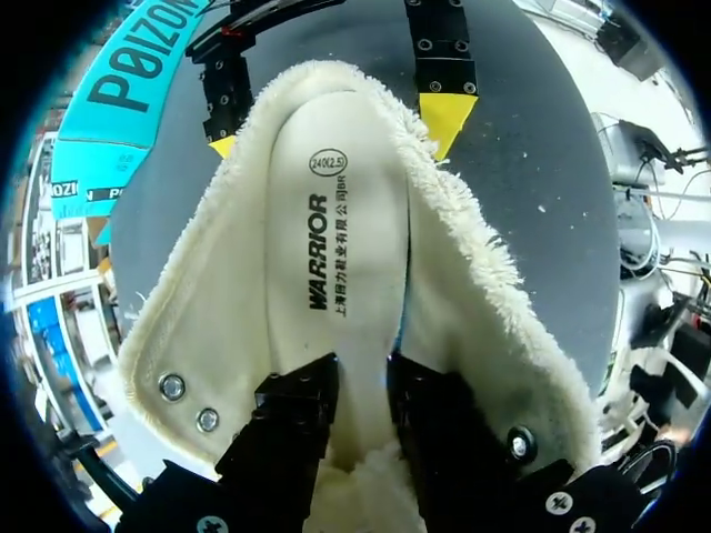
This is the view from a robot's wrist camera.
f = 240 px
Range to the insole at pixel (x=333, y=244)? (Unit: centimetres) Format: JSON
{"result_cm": 9.8}
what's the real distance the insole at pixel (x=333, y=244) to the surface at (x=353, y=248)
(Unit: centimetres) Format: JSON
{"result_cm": 0.9}
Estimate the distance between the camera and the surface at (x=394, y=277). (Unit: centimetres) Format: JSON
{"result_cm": 9.7}
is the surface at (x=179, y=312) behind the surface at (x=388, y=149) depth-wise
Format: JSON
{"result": false}
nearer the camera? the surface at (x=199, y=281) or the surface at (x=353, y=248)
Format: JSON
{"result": "surface at (x=199, y=281)"}
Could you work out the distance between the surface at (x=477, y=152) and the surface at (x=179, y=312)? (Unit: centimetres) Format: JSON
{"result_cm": 13.8}
